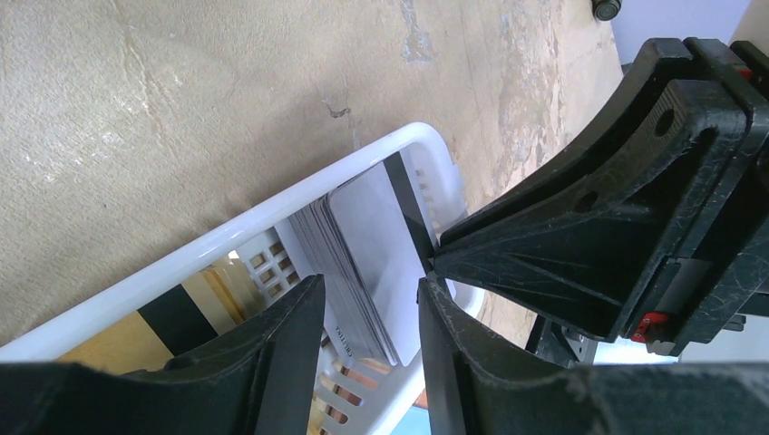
Q1. What's the depth to the white tray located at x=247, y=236?
a. 11.8 centimeters b. 3.1 centimeters c. 1.6 centimeters d. 6.0 centimeters
A1. a. 11.8 centimeters

Q2. teleop check: sideways distance from claw to the white tray?
a. left 3.6 centimeters b. right 3.6 centimeters
A2. a. left 3.6 centimeters

